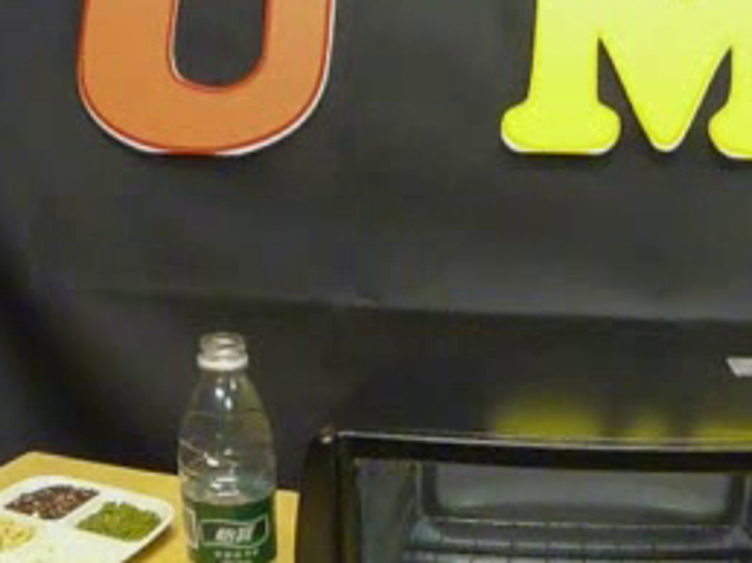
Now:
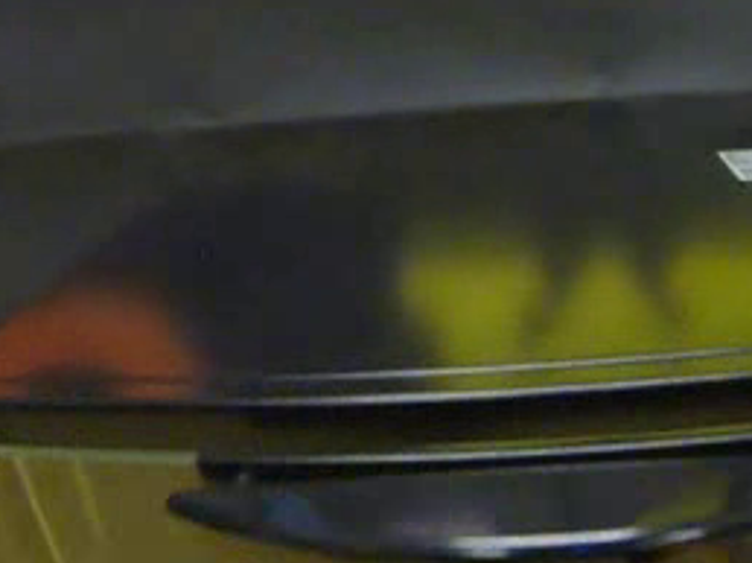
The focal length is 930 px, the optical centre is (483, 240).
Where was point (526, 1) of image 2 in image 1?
[612, 242]
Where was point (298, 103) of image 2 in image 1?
[442, 295]
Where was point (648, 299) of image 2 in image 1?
[673, 426]
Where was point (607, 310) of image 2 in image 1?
[654, 429]
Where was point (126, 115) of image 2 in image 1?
[313, 286]
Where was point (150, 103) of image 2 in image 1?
[332, 280]
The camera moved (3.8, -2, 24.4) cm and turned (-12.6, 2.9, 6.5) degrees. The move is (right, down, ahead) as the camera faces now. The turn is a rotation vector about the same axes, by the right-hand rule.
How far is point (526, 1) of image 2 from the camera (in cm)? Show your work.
Match in image 1: (612, 242)
Lens distortion: too large to triangulate
Depth ≈ 58.9 cm
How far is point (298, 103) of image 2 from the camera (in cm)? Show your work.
Match in image 1: (442, 295)
Lens distortion: too large to triangulate
Depth ≈ 60.2 cm
